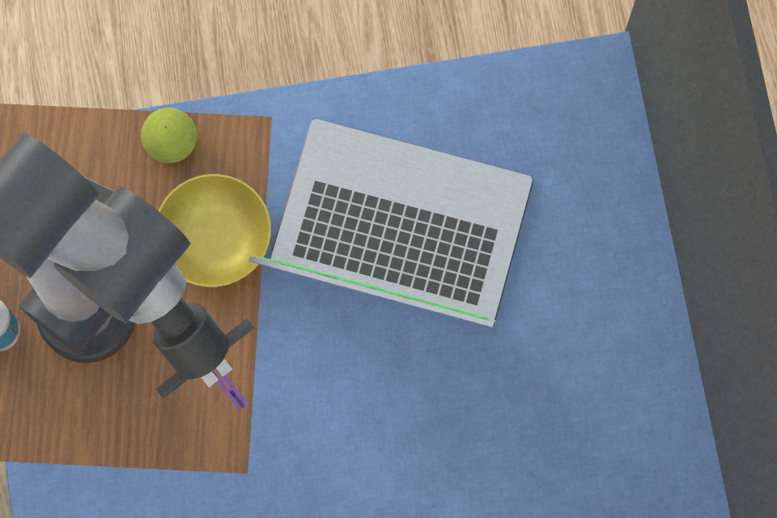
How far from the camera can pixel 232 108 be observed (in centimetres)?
271.3

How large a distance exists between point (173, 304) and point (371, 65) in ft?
4.365

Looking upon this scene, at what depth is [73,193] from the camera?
1958 mm

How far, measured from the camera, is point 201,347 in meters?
2.154

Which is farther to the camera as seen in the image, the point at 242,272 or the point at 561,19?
the point at 561,19

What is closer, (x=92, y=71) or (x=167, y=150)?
(x=167, y=150)

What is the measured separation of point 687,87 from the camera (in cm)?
240.6

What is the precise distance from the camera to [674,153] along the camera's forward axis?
255.4 cm

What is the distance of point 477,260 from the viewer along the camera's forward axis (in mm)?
2648

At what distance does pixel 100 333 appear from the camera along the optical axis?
2.599 meters

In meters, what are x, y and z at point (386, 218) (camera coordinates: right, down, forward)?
(-0.003, -0.056, 2.661)

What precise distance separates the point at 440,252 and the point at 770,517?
60.0cm

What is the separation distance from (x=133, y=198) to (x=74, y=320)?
1.481ft

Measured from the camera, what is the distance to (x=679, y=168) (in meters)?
2.539

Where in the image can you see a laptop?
[401,222]

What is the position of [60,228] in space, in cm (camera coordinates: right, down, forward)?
(-33.5, -3.1, 196.6)

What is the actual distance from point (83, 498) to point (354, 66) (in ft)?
3.550
